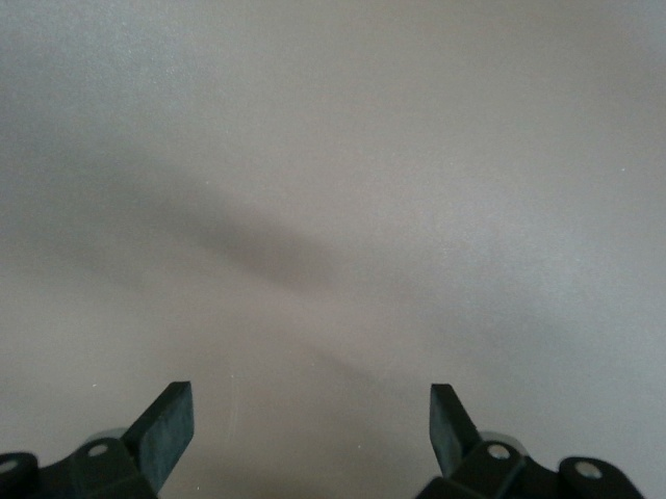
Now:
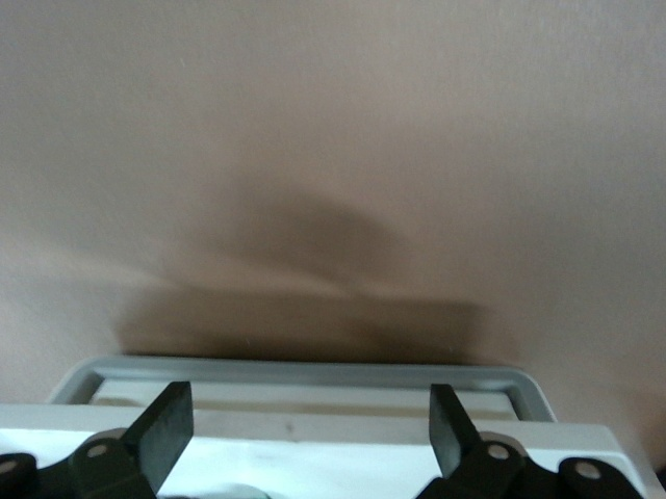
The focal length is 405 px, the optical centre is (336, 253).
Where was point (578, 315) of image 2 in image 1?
out of view
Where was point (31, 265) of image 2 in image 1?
out of view
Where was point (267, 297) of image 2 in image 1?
out of view
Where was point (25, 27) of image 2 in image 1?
out of view
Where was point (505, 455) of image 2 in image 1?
on the gripper
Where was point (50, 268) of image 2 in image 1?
out of view
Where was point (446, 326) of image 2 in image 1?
out of view
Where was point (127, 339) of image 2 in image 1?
out of view
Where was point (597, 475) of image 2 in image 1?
on the gripper
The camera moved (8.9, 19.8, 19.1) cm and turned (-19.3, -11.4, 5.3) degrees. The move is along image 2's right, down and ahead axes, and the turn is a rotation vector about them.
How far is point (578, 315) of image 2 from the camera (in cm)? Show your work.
Match in image 1: out of view, so can't triangulate
Estimated depth ≈ 22.3 cm
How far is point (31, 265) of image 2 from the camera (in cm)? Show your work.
Match in image 1: out of view, so can't triangulate
Estimated depth ≈ 23.1 cm
